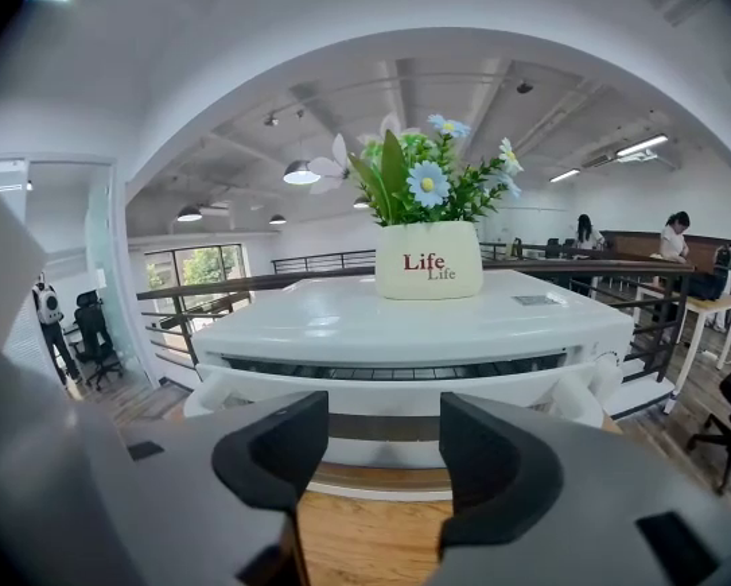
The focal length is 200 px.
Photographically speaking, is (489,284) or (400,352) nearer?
(400,352)

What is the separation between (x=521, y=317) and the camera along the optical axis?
0.137 m

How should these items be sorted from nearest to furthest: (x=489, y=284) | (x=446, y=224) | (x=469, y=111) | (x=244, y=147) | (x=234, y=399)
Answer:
(x=234, y=399) < (x=446, y=224) < (x=489, y=284) < (x=469, y=111) < (x=244, y=147)

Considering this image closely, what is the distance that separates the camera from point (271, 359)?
0.155 meters

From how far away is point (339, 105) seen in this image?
2.700m

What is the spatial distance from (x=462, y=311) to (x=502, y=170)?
5.93 inches

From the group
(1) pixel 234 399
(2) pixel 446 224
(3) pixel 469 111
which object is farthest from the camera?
(3) pixel 469 111

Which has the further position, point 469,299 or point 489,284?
point 489,284

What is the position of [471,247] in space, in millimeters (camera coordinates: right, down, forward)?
(108, -47, 187)

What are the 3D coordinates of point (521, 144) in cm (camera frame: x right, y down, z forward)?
(317.6, -312.0, 293.7)

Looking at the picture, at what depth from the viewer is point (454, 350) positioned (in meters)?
0.127

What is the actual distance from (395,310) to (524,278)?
0.763 ft

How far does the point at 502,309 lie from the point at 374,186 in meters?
0.173

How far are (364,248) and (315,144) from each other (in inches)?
108.84

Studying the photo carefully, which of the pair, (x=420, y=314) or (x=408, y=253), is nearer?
(x=420, y=314)

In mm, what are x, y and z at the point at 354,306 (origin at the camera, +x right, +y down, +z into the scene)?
(-11, 14, 210)

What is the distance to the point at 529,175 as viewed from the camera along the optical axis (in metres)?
3.741

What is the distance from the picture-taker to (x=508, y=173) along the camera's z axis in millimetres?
157

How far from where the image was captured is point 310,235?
550.5cm

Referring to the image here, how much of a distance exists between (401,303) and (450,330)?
0.233 feet

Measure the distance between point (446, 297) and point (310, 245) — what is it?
5.785 meters

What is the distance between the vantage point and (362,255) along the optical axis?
5.449 meters

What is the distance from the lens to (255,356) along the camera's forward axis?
158 mm
